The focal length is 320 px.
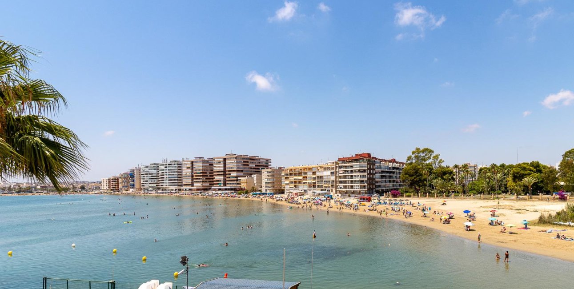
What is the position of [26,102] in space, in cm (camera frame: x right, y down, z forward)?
(-381, -62, 475)

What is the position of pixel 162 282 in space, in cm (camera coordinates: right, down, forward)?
(-1137, 1262, 2977)

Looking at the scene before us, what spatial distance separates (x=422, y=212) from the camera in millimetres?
69625

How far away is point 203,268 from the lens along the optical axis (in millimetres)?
33594

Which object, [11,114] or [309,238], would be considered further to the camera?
[309,238]

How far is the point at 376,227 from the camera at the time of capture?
56375 mm

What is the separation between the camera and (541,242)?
38.8 m

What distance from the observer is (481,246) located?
130 feet

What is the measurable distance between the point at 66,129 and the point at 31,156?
0.77 metres

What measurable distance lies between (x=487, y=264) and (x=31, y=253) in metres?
54.8

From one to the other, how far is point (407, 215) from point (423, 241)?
2300 centimetres

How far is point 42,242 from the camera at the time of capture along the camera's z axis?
4975cm

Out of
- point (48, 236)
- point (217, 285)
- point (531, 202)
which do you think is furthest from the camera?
point (531, 202)

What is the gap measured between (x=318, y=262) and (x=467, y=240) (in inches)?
876

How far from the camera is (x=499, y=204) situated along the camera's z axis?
72.9 metres

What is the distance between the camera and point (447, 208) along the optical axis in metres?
73.2

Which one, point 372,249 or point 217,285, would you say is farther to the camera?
point 372,249

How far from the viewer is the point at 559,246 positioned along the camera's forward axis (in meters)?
36.8

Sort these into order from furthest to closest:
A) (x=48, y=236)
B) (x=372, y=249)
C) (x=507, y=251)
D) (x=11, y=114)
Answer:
(x=48, y=236)
(x=372, y=249)
(x=507, y=251)
(x=11, y=114)

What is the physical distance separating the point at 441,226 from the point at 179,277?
42.8 m

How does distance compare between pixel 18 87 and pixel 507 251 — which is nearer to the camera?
pixel 18 87

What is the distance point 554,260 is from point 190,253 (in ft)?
131

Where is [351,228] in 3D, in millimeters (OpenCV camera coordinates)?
(11114, 14525, 55969)
